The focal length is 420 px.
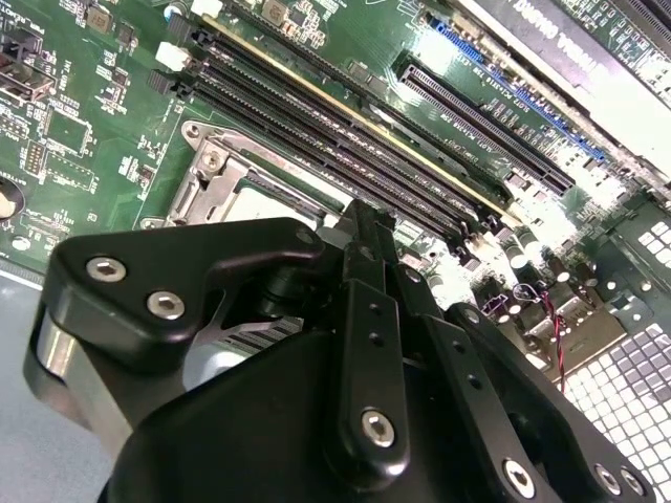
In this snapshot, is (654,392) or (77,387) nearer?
(77,387)

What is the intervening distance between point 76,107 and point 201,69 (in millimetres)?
60

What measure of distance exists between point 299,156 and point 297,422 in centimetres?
12.9

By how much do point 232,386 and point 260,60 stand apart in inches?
4.92

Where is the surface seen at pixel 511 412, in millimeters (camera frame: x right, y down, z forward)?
(41, 38, 96)

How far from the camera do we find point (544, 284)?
20.3 centimetres

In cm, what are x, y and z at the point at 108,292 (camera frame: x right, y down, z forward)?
(-3.7, 0.7, 6.8)

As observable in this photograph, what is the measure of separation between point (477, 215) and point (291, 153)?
0.283 feet

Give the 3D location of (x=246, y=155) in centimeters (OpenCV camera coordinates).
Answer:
(-3.7, -4.0, 17.7)

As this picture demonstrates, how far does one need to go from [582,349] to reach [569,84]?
0.518ft

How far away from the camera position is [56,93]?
16.5 centimetres

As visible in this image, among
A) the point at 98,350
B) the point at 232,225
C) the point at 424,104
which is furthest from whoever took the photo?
the point at 424,104

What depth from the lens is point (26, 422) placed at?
0.275 metres

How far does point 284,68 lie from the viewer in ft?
0.415

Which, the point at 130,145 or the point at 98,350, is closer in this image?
the point at 98,350

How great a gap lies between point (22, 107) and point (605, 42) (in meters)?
0.229

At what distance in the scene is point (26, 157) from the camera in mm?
181

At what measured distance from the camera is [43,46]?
15.5cm

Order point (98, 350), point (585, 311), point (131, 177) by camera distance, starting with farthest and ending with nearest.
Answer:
point (585, 311) > point (131, 177) > point (98, 350)

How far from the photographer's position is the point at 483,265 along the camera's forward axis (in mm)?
213

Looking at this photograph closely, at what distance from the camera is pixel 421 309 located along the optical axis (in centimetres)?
11.0

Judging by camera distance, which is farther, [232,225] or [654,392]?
[654,392]

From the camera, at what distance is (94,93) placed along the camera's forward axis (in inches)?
6.48
